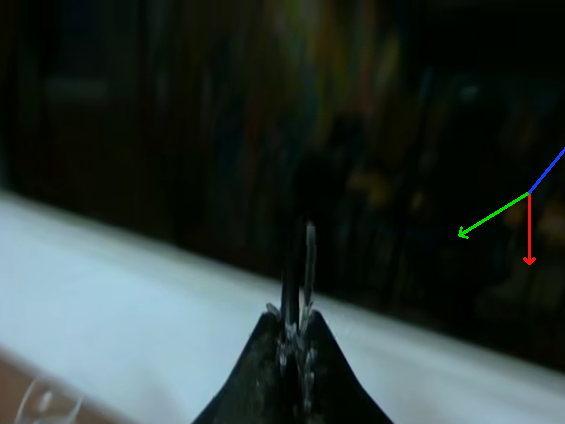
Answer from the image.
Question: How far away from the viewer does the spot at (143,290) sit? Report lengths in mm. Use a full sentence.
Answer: The distance from the camera to the spot at (143,290) is 650 millimetres.

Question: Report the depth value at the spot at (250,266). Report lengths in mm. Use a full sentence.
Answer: In this image, the depth of the spot at (250,266) is roughly 661 millimetres.

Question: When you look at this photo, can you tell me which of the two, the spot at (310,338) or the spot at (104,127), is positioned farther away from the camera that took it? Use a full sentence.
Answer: Of the two, the spot at (310,338) and the spot at (104,127), the farther is the spot at (104,127).

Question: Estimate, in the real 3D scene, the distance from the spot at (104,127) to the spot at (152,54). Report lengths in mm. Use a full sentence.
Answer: The distance of the spot at (104,127) from the spot at (152,54) is about 203 millimetres.

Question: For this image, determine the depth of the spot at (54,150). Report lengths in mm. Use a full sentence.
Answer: The z-distance from the camera to the spot at (54,150) is 902 millimetres.

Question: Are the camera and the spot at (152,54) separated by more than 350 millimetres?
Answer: Yes.

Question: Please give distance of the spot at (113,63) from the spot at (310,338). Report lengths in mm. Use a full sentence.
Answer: The straight-line distance between the spot at (113,63) and the spot at (310,338) is 842 millimetres.

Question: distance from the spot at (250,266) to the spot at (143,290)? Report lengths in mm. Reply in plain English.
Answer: Straight-line distance, the spot at (250,266) to the spot at (143,290): 185 millimetres.

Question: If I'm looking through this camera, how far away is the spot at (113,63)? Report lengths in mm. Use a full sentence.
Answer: From the lens, the spot at (113,63) is about 770 millimetres away.

